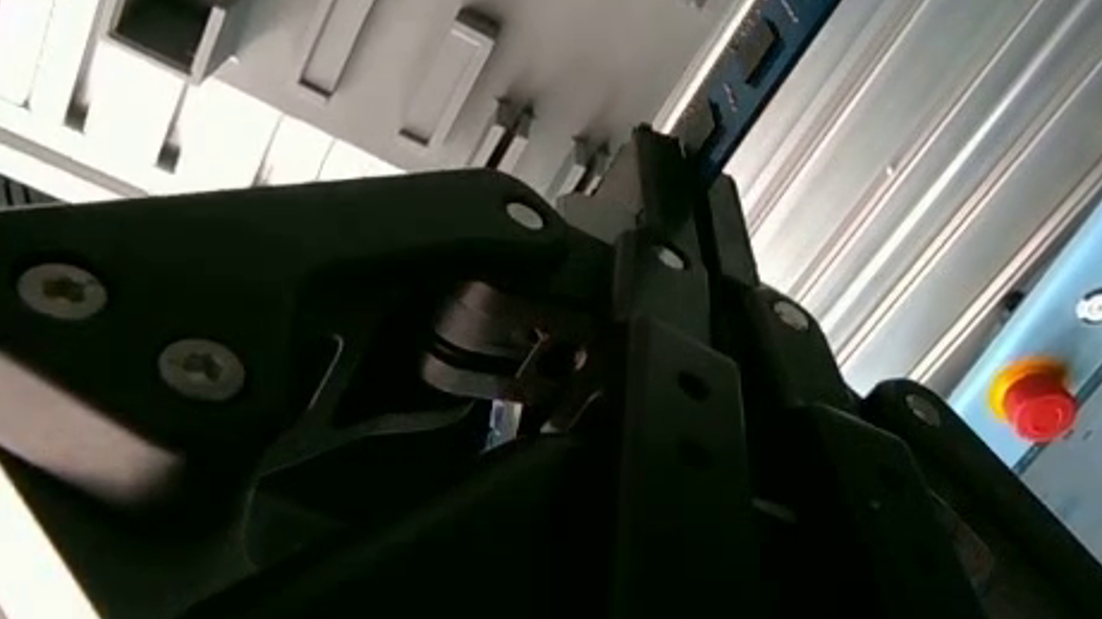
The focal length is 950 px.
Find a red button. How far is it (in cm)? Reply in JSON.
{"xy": [1041, 407], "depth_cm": 40.5}
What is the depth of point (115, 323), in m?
0.076
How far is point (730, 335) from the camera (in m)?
0.128
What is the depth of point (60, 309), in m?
0.075
